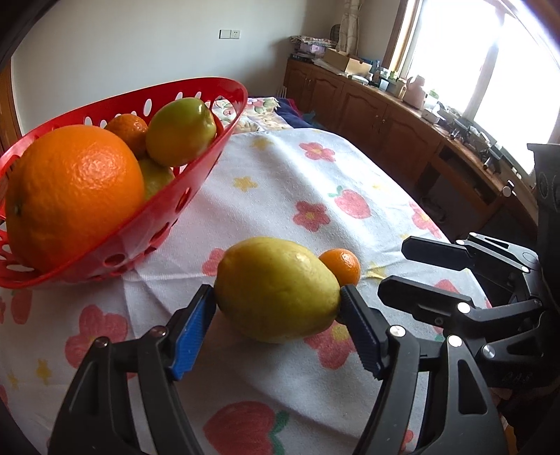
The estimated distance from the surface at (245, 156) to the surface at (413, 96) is 143 cm.
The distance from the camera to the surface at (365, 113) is 116 cm.
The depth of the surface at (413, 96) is 98 cm.
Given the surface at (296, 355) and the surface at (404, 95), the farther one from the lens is the surface at (404, 95).
